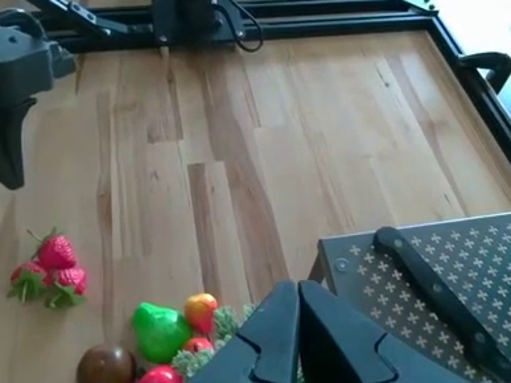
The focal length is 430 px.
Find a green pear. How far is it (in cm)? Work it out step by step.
Position in the image: (161, 326)
Edges: (140, 350), (174, 310)
Size in pixels = sqrt((174 - 140)**2 + (350 - 310)**2) = 52 px
Real size ~ 4.6 cm
Depth = focal length * real size / size in pixels = 430 * 4.6 / 52 = 38.0 cm
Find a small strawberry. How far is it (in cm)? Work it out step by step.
Position in the image: (70, 279)
Edges: (64, 307), (70, 268)
Size in pixels = sqrt((70 - 64)**2 + (307 - 268)**2) = 39 px
Real size ~ 3.8 cm
Depth = focal length * real size / size in pixels = 430 * 3.8 / 39 = 41.9 cm
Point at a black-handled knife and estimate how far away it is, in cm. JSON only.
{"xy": [483, 354], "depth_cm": 26.6}
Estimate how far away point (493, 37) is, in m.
2.15
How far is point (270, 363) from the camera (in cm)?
6.4
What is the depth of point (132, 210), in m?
0.47
